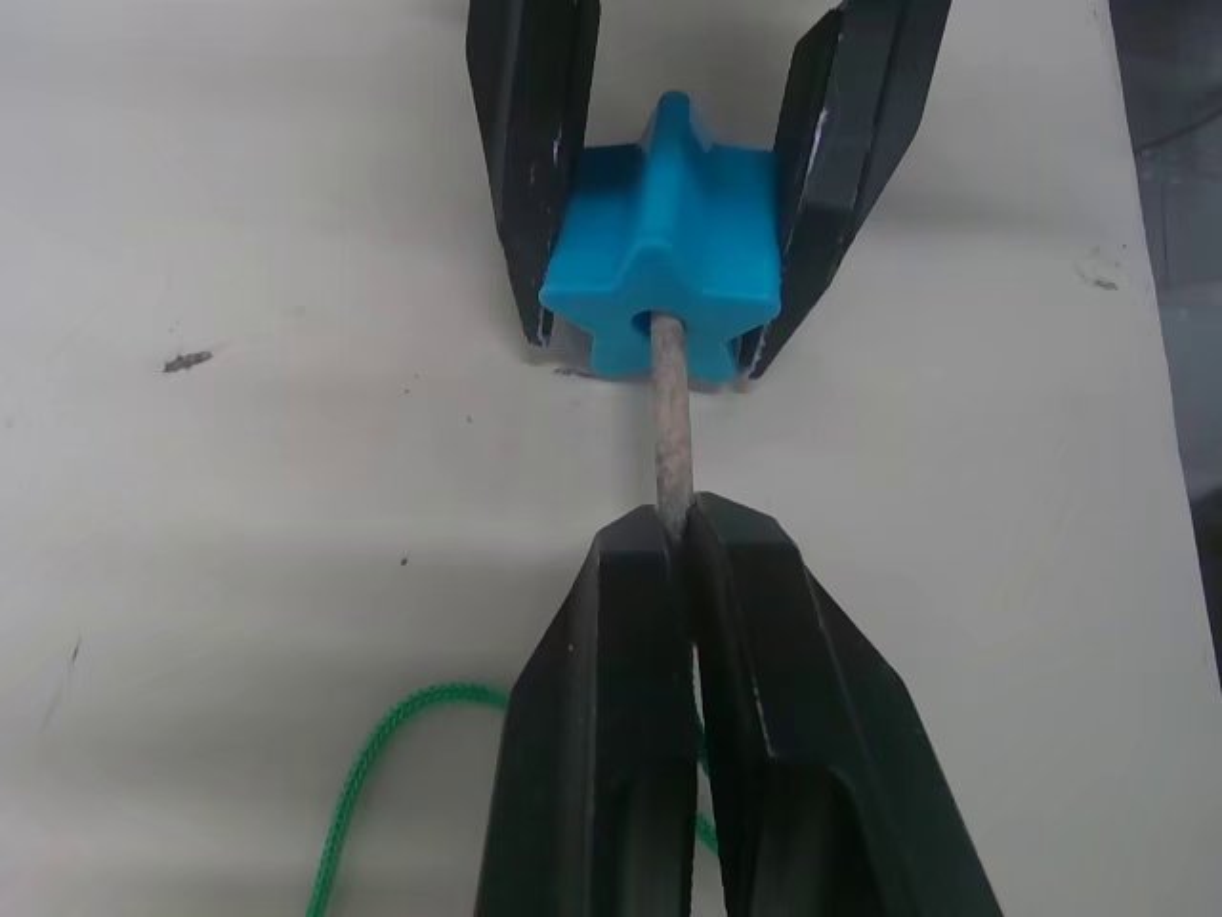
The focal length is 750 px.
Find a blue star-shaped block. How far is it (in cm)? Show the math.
Position in the image: (669, 230)
Endpoints: (565, 211), (779, 275)
Span in pixels = √((779 - 565)² + (275 - 211)²) = 223 px
True span ≈ 3.1 cm
Distance = focal length · true span / span in pixels = 750 · 3.1 / 223 = 10.4 cm
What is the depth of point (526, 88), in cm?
9.7
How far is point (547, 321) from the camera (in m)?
0.114
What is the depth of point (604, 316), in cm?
10.7
